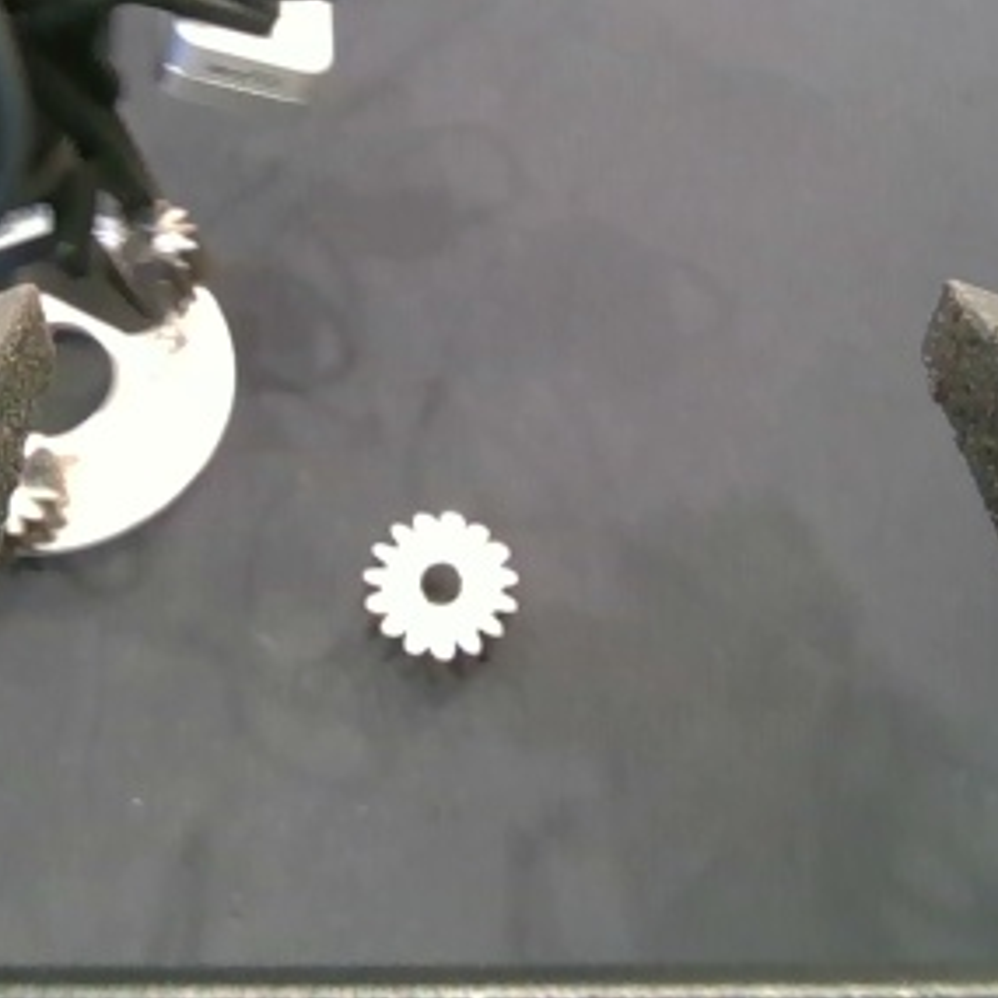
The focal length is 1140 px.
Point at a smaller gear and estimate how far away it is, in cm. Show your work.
Location: (442, 579)
Edge pixels: (397, 640), (489, 529)
Span in pixels = √((489 − 397)² + (640 − 529)²) = 144 px
Real span ≈ 5.1 cm
Distance from the camera = focal length × real span / span in pixels = 1140 × 5.1 / 144 = 40.4 cm
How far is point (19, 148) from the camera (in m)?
0.300
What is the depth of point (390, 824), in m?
0.372
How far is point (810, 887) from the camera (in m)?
0.366
